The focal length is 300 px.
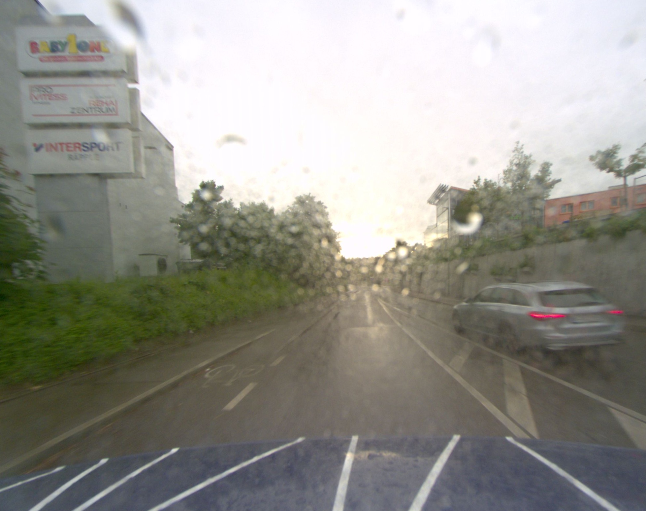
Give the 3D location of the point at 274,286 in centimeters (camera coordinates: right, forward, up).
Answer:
(-313, 2083, -214)

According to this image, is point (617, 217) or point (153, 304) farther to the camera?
point (617, 217)

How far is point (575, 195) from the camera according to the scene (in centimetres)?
3389

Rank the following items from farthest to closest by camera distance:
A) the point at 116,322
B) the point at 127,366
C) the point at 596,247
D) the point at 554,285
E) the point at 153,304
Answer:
the point at 554,285 → the point at 596,247 → the point at 153,304 → the point at 116,322 → the point at 127,366

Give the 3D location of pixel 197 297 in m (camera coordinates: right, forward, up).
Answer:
(-4.31, 11.05, -1.53)

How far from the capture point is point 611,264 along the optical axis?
934 cm

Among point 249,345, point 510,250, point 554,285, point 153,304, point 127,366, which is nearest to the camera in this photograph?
point 127,366

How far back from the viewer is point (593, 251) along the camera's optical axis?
33.5 ft

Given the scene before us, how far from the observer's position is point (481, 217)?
2557cm

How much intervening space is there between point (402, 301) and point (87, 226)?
19.9 m

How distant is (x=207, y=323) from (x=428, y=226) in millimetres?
58688

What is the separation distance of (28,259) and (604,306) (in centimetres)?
947

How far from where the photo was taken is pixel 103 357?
6.07 metres

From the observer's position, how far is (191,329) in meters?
9.14

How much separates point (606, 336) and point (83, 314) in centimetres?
914

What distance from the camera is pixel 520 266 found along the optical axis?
1432 cm

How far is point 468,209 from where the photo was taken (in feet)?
86.1

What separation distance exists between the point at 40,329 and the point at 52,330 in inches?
6.4

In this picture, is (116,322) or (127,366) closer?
(127,366)

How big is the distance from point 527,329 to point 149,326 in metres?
8.77

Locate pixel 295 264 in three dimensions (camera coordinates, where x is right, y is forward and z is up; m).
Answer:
(-2.65, 31.57, -1.00)

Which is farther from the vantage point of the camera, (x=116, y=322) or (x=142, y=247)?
(x=142, y=247)

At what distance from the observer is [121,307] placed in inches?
306
